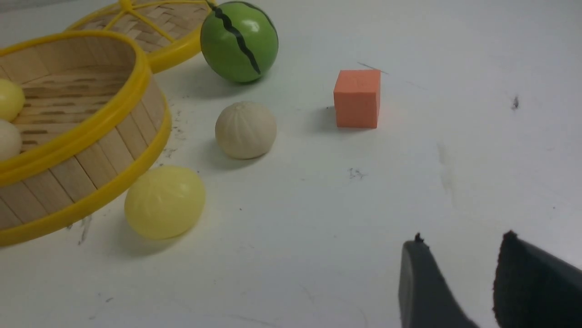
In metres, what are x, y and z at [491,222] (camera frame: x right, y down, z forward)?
(0.123, 0.032, 0.266)

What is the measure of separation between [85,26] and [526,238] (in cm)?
54.9

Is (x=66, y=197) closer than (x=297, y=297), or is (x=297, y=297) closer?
(x=297, y=297)

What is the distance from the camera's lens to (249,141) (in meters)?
0.330

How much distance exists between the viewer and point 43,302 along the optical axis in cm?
27.5

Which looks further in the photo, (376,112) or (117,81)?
(117,81)

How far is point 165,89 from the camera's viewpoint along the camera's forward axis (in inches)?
17.66

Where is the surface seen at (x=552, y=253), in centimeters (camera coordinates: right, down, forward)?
(14.9, 4.8, 24.5)

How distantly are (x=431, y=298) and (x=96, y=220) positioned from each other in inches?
11.82

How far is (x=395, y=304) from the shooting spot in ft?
0.779

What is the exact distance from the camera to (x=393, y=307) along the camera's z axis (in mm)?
236

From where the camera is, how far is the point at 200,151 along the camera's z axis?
364 millimetres

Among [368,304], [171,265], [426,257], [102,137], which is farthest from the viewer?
[102,137]

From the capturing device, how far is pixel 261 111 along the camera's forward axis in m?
0.335

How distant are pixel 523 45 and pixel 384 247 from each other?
0.897 feet

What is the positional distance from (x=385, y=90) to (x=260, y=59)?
12.4 cm

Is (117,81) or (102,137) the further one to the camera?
(117,81)

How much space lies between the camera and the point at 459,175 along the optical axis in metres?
0.298

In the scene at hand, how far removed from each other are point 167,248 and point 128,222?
32 millimetres

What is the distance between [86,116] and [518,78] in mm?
392

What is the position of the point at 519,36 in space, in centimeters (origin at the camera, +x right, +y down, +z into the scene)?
(22.0, -13.5, 41.5)

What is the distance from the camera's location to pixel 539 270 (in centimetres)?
9.2

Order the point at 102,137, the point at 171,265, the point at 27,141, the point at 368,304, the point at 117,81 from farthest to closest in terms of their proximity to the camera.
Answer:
1. the point at 117,81
2. the point at 27,141
3. the point at 102,137
4. the point at 171,265
5. the point at 368,304
